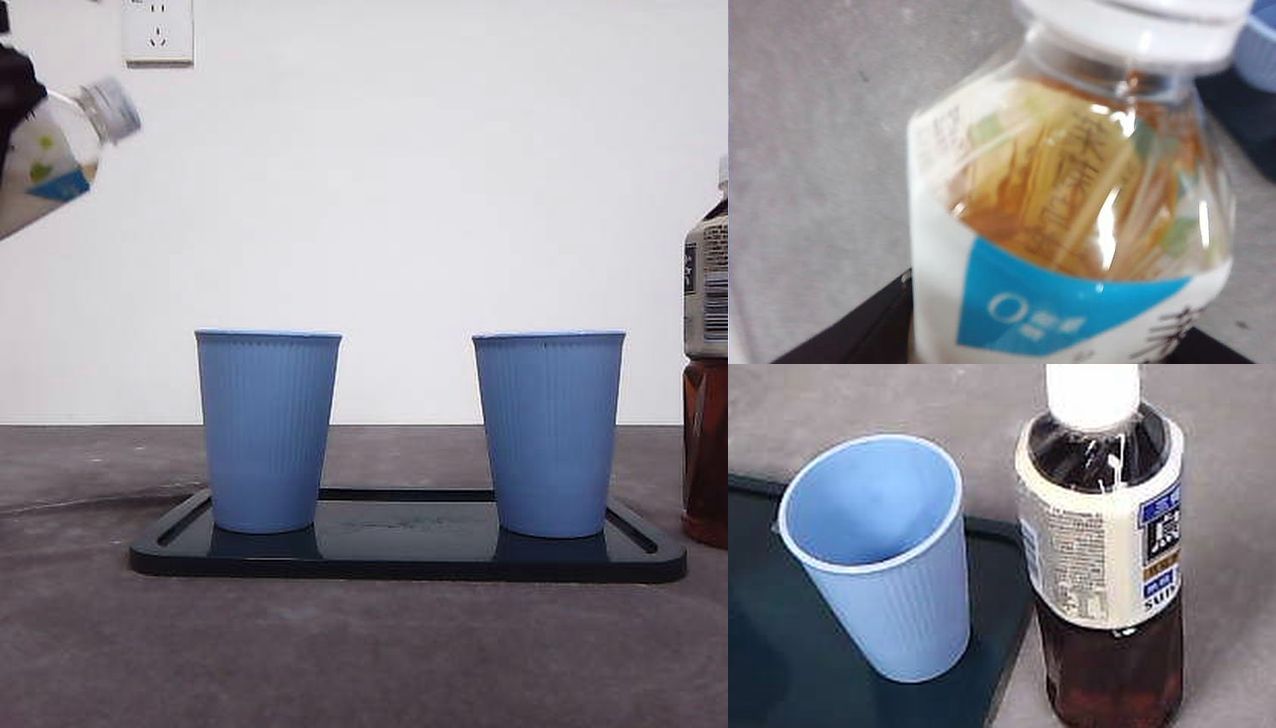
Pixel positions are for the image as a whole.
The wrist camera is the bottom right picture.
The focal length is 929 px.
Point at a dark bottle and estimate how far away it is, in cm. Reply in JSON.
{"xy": [1111, 549], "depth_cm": 32.8}
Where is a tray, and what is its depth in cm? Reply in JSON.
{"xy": [766, 690], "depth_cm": 47.4}
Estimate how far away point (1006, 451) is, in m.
0.570
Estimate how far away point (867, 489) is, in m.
0.452
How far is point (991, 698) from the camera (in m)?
0.455
